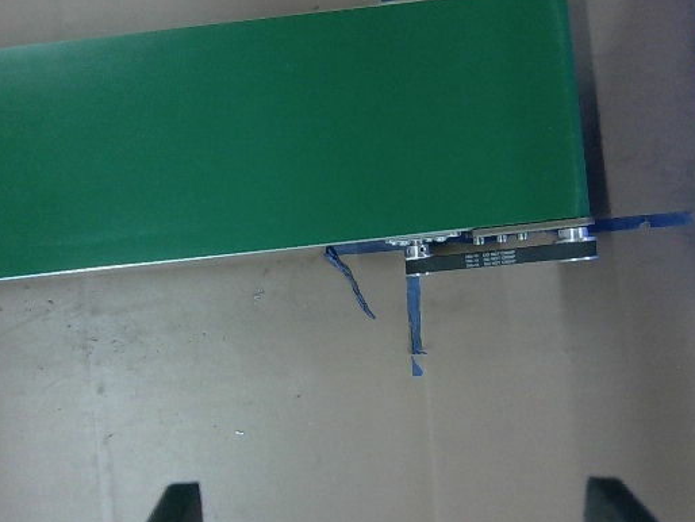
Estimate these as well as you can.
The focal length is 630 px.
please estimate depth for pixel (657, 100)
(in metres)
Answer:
Roughly 0.478 metres
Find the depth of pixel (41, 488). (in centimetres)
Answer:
Roughly 48.3 centimetres
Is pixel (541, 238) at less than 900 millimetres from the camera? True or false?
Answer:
True
